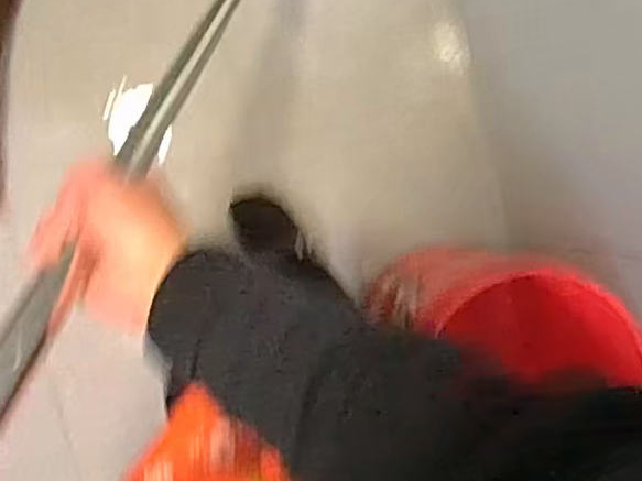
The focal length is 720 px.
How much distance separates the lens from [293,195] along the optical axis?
121.2 cm

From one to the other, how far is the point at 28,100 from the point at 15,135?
0.058 metres

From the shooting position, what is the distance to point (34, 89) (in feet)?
3.602

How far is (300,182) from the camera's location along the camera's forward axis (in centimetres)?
120.6

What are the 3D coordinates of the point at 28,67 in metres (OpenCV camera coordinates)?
(-0.457, -0.270, 1.091)

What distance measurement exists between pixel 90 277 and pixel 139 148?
0.410 feet

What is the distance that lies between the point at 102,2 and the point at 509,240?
31.93 inches

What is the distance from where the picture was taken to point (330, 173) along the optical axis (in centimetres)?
120.2

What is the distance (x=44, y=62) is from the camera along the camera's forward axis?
109.8cm

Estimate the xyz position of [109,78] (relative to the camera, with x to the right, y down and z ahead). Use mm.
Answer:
(-342, -263, 1137)

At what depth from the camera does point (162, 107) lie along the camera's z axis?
0.523 meters

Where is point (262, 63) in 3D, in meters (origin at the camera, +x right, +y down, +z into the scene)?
(-0.094, -0.286, 1.132)

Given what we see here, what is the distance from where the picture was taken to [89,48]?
1.119 meters

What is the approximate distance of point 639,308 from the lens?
90.6 centimetres

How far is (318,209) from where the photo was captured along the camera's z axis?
1223 mm
